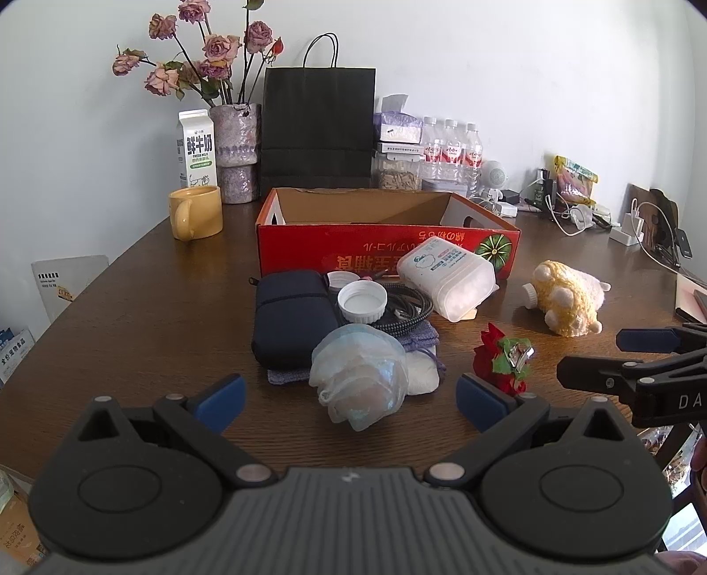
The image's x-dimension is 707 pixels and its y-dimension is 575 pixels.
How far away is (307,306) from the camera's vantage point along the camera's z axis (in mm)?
274

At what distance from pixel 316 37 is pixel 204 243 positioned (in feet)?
1.972

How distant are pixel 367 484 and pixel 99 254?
1.142 m

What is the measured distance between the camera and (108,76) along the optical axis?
585 mm

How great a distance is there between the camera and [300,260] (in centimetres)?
36.5

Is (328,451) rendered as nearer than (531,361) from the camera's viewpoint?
Yes

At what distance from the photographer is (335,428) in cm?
20.6

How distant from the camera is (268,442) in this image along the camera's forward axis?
7.55 inches

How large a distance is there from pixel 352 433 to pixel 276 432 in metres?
0.050

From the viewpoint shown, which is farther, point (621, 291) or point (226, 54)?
point (226, 54)

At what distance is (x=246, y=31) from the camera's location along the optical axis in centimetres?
47.6

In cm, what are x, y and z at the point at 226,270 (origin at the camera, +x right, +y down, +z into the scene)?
(-16.3, -3.2, 40.8)

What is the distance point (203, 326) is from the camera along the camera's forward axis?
0.298m

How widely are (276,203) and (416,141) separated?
380 millimetres

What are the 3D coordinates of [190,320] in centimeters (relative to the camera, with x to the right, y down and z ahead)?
(-16.2, 2.5, 30.5)

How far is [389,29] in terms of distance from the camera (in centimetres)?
64.6

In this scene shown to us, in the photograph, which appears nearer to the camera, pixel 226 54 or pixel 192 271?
pixel 192 271

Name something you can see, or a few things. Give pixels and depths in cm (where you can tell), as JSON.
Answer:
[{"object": "coiled cable", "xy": [407, 305]}, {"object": "red flower brooch", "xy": [504, 358], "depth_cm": 21.6}, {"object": "milk carton", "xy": [197, 151], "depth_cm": 60.5}, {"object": "clear cotton-swab tub", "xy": [446, 279]}, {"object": "red cardboard box", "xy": [385, 248], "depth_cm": 37.0}, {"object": "yellow mug", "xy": [197, 212], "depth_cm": 48.7}]
